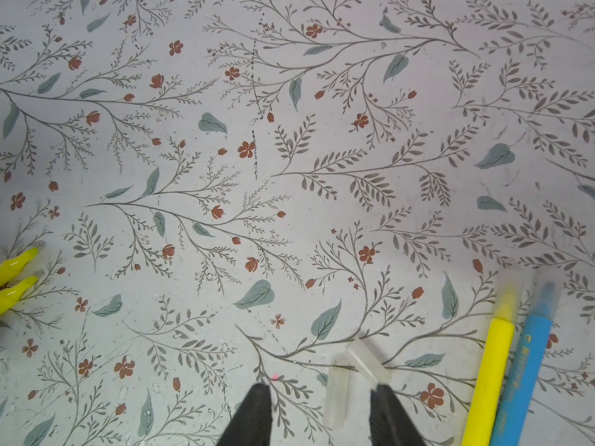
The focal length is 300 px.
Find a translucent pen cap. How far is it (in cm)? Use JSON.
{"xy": [510, 278], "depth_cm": 22.9}
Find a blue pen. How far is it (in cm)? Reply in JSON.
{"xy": [549, 276], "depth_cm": 22.1}
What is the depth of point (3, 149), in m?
0.321
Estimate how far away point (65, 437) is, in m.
0.247
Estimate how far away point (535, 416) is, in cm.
21.3
